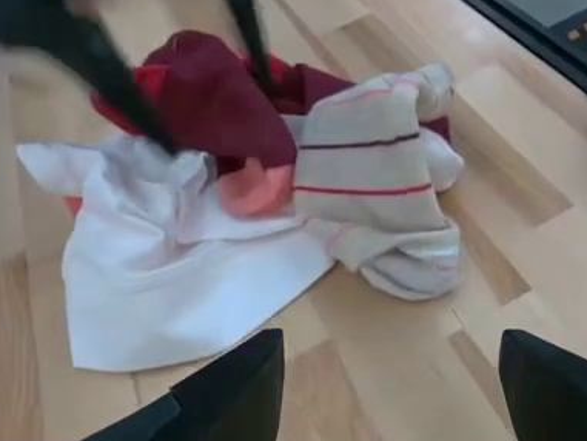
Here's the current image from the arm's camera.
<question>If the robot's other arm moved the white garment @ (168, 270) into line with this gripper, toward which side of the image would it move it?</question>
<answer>right</answer>
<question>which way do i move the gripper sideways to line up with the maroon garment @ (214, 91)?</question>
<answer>left</answer>
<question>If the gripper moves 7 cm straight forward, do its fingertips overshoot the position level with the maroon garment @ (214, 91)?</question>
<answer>No.</answer>
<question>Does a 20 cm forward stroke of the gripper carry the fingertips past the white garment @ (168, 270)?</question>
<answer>Yes.</answer>
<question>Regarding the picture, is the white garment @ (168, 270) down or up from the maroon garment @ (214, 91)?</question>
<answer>down</answer>
